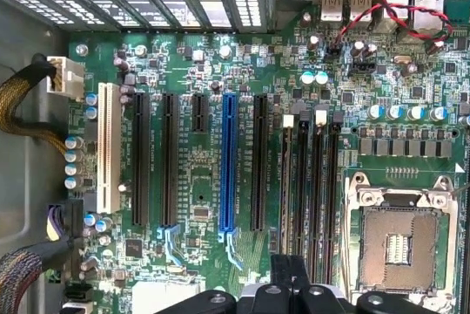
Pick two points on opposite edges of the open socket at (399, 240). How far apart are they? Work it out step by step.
Actual size ~ 7.0 cm
Opposite edges: (398, 291), (402, 188)
Apparent size = sqrt((402 - 398)**2 + (291 - 188)**2) = 103 px
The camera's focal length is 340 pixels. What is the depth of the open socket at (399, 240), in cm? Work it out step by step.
Distance from the camera = focal length * actual size / apparent size = 340 * 7.0 / 103 = 23.1 cm
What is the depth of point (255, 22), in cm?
21.1
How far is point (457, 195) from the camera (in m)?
0.228
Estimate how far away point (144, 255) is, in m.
0.241
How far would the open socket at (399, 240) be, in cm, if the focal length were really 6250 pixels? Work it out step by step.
Distance from the camera = focal length * actual size / apparent size = 6250 * 7.0 / 103 = 424.8 cm
